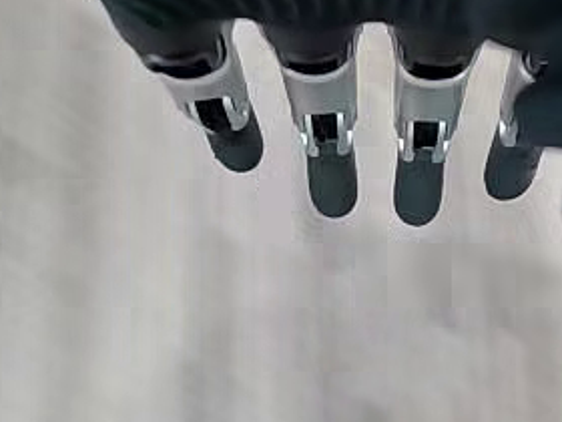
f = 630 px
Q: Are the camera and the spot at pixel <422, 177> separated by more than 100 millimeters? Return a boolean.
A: true
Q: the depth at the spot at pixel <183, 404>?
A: 606 millimeters
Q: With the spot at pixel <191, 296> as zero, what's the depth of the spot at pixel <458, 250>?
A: 132 millimeters
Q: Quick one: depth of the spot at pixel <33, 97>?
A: 697 millimeters
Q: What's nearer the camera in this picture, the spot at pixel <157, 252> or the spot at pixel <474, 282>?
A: the spot at pixel <157, 252>
